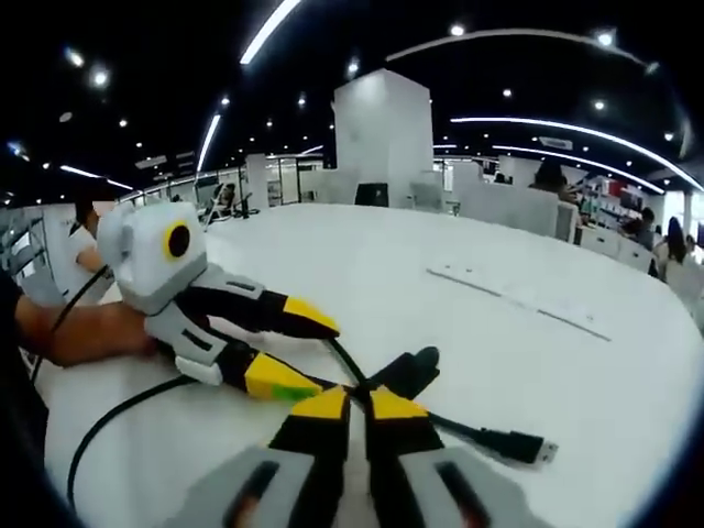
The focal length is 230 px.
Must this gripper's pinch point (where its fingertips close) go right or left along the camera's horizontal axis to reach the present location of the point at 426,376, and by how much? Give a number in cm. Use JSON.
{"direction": "right", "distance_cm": 4.0}

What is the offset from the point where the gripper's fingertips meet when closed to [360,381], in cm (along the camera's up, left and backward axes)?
(-1.3, 0.8, -1.7)

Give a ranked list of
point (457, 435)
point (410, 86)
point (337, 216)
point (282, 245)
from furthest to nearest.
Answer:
point (410, 86), point (337, 216), point (282, 245), point (457, 435)

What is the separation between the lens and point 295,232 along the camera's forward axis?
0.660 m

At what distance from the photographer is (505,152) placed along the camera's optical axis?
4390mm

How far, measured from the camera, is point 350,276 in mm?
336

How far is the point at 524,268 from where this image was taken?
13.20 inches

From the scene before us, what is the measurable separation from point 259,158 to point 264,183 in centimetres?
69.6

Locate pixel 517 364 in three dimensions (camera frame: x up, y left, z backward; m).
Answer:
(-0.071, -0.135, -0.148)

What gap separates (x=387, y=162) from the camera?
8.212 ft

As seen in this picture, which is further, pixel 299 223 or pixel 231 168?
pixel 231 168

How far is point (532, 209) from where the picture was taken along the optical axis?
68.7cm

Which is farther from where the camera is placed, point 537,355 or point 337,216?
point 337,216

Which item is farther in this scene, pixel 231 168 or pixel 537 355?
pixel 231 168

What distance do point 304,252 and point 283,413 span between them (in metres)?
0.369

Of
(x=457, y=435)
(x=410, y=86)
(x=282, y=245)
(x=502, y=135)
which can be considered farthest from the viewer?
(x=502, y=135)

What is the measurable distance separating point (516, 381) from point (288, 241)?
1.803ft

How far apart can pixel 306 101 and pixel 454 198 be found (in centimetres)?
326.4

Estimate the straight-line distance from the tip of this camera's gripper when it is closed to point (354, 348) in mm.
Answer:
64

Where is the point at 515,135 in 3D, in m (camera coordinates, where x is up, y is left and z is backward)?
(3.635, -4.074, -3.961)

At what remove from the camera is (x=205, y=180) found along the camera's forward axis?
4778mm

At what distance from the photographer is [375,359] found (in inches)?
6.93

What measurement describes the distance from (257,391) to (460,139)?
643.9 cm

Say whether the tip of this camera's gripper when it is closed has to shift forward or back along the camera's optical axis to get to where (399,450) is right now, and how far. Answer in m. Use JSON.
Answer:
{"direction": "back", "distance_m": 0.068}

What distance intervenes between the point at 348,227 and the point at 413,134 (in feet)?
8.920

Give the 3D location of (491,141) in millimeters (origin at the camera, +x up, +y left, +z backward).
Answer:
(3445, -3410, -4291)

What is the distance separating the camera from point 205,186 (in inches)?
189.43
